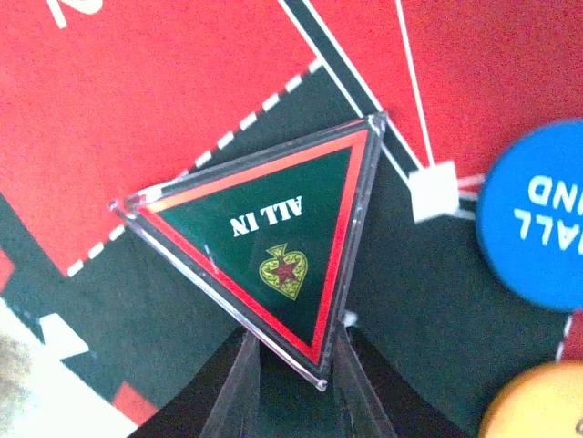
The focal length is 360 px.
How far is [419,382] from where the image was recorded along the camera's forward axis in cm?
9.7

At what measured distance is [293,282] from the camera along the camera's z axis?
92mm

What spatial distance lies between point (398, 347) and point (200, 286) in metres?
0.056

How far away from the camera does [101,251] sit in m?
0.095

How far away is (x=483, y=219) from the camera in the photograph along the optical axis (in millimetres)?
91

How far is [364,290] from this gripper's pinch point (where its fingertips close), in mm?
24

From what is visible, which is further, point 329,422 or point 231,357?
point 329,422

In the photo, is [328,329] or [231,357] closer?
[231,357]

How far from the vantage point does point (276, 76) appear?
0.091 metres

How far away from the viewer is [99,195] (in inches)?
3.69

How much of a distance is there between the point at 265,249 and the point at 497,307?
0.065 metres

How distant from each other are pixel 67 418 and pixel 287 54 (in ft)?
0.388

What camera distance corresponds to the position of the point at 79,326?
0.096m

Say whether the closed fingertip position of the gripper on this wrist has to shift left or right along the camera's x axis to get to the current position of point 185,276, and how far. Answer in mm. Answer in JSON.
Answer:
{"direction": "left", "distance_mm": 30}

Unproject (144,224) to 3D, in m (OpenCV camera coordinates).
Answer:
(-0.037, 0.001, 0.091)

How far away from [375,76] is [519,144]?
0.132 ft

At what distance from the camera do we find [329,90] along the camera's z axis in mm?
92

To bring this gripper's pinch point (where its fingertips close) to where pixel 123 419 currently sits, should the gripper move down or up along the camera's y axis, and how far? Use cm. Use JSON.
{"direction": "down", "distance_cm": 2.3}

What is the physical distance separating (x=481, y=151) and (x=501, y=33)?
0.099 ft

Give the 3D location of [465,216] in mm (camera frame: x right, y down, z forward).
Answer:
(47, -1, 94)

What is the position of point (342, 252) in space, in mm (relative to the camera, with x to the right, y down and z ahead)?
(14, 9, 92)

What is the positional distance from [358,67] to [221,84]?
3.6 centimetres

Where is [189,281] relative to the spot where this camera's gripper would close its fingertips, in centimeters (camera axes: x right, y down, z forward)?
(-2.8, -1.8, 0.0)

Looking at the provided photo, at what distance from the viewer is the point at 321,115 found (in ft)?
0.302

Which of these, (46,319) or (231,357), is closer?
(231,357)
